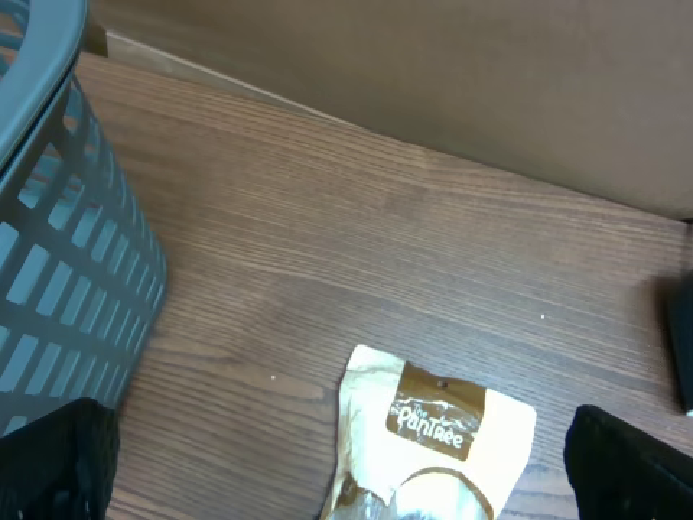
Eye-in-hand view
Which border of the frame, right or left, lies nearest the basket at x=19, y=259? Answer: left
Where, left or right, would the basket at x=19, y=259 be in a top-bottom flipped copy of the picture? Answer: left
